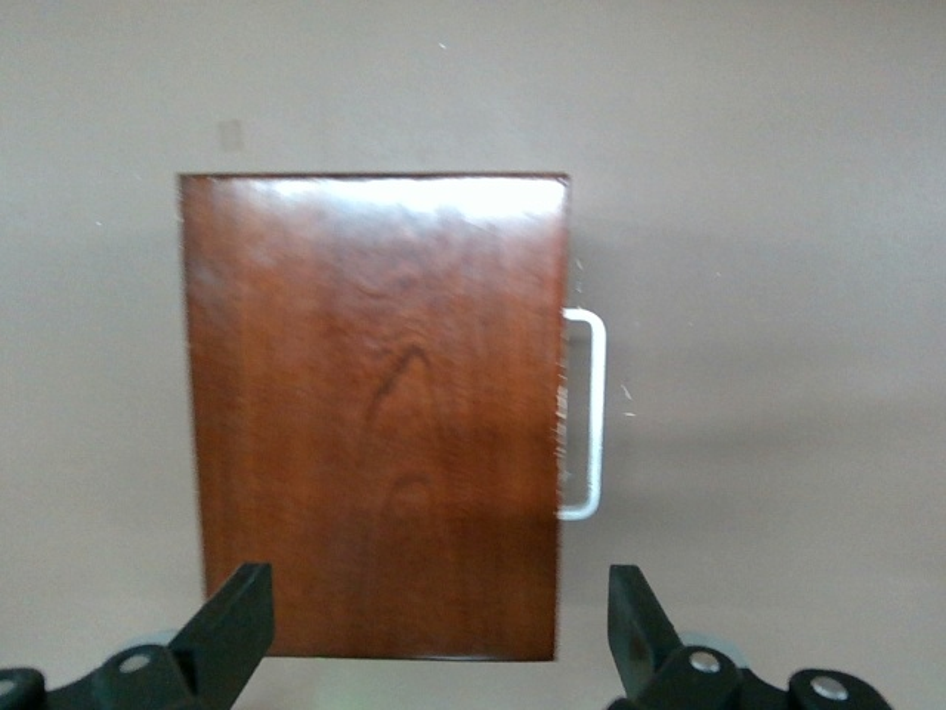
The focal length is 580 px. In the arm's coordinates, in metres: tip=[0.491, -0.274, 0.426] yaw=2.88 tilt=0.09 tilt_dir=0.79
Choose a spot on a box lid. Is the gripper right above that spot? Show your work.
Box lid: at (377, 414)
Spot straight below the gripper: (476, 399)
Error right in the picture ≈ -0.068 m
Error up in the picture ≈ -0.010 m
Picture right, in the arm's axes = (cos(yaw), sin(yaw)) = (cos(2.88), sin(2.88)) = (-0.966, 0.259)
Picture up, in the arm's axes = (-sin(yaw), cos(yaw)) = (-0.259, -0.966)
Move = error right * picture right + error up * picture up = -0.068 * (-0.966, 0.259) + (-0.010) * (-0.259, -0.966) = (0.068, -0.008) m
Target = tip + move = (0.491, -0.274) + (0.068, -0.008) = (0.559, -0.282) m
Distance to move = sqrt(0.068^2 + (-0.008)^2) = 0.068 m
Lined up (within 0.02 m)? 0.068 >= 0.02, so no
